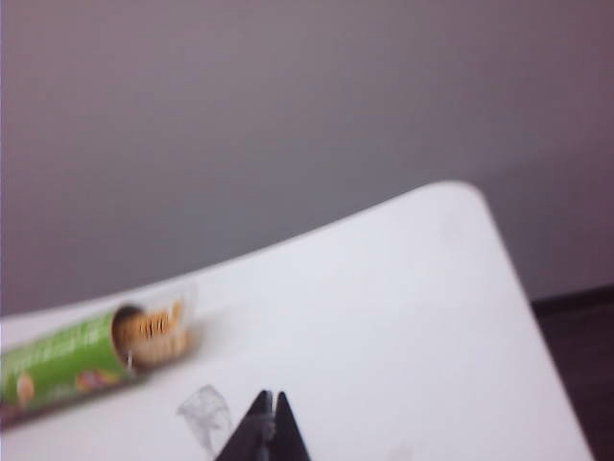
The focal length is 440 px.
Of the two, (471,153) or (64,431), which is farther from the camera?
(471,153)

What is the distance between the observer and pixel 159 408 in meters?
0.401

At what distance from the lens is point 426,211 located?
45.9cm

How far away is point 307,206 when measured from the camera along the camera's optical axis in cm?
85.3

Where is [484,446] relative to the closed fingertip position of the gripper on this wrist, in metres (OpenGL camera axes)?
(0.116, -0.099, -0.179)

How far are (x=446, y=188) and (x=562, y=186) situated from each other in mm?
456

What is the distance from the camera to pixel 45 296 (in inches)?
42.69

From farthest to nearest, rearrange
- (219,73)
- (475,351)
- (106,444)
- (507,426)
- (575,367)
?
(575,367) → (219,73) → (106,444) → (475,351) → (507,426)

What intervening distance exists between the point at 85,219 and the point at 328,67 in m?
0.593

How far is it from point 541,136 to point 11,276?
46.11 inches

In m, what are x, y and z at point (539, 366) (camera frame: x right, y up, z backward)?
(0.154, -0.093, -0.298)

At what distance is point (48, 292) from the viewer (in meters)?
1.073

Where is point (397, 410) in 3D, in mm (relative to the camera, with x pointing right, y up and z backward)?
(61, -130, -314)

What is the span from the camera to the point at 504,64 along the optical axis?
25.67 inches

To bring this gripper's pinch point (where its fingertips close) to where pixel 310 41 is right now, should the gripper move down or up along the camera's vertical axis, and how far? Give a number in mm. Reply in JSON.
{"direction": "up", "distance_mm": 312}

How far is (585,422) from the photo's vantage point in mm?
922

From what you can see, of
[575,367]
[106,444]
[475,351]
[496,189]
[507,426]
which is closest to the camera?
[507,426]

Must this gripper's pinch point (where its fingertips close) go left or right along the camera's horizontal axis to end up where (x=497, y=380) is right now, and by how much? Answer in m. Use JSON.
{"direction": "right", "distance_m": 0.136}

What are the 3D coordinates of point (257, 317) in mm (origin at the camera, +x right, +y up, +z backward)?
(-56, -89, -442)

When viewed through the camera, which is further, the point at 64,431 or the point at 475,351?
the point at 64,431

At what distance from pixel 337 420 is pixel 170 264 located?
2.443ft

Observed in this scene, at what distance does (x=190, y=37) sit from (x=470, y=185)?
53.6 cm

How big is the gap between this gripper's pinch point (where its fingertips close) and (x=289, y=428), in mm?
13

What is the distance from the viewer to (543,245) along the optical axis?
911 mm

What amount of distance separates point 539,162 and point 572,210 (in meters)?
0.151

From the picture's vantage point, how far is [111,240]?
3.100 ft

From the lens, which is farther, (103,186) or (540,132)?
(103,186)
